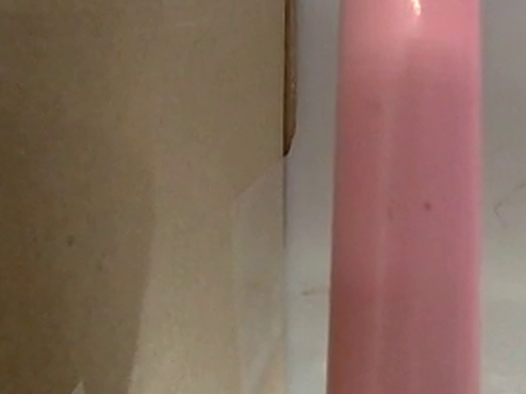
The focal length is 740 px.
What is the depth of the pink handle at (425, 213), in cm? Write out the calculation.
Physical size: about 1.2 cm
Endpoints: (333, 210), (477, 216)
Apparent size = sqrt((477 - 333)^2 + (216 - 210)^2) = 144 px
Distance = focal length * physical size / apparent size = 740 * 1.2 / 144 = 6.2 cm
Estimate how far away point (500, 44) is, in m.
0.173
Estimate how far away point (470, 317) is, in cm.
6.0
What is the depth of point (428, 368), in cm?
5.8
